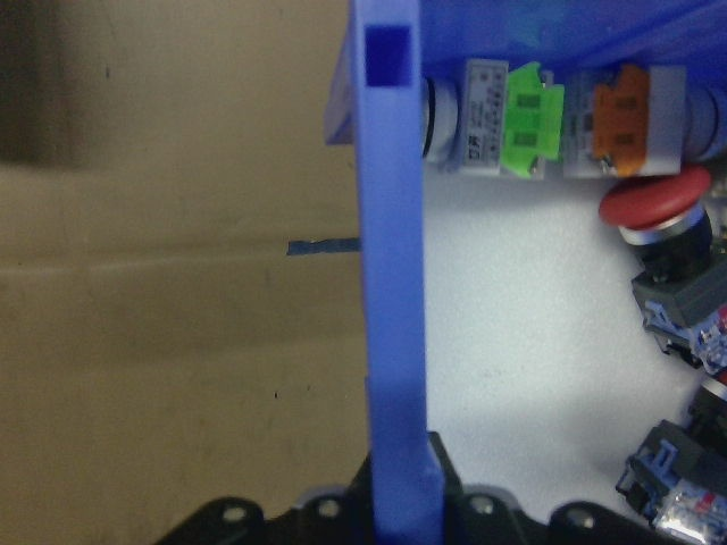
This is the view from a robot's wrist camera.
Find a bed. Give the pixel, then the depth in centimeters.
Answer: No bed visible
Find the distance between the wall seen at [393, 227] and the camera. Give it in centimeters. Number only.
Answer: 9.6
